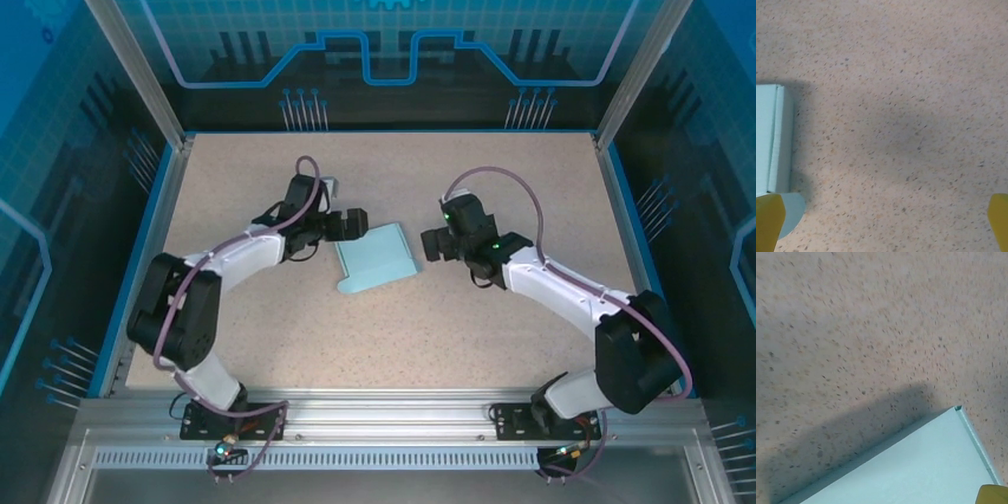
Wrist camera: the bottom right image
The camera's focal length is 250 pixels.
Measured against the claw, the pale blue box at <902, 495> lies right.
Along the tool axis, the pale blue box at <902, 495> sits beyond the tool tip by 49 millimeters.
